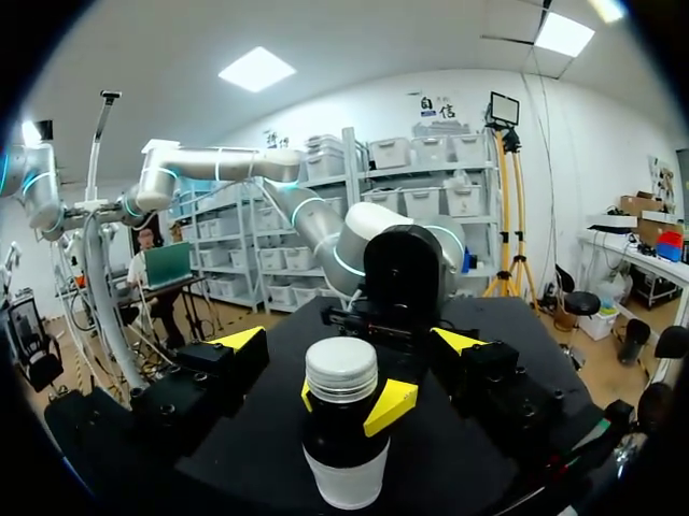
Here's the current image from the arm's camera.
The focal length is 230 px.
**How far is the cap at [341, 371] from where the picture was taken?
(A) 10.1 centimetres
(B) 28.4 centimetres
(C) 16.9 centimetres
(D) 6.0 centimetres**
A

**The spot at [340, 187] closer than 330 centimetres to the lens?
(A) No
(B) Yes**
B

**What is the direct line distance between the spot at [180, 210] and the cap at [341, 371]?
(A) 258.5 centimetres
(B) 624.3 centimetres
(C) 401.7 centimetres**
C

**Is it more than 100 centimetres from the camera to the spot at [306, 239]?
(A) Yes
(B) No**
B

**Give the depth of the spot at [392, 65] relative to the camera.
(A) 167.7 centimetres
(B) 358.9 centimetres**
A

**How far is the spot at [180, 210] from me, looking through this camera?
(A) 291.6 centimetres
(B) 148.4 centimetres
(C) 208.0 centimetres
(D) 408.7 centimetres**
A

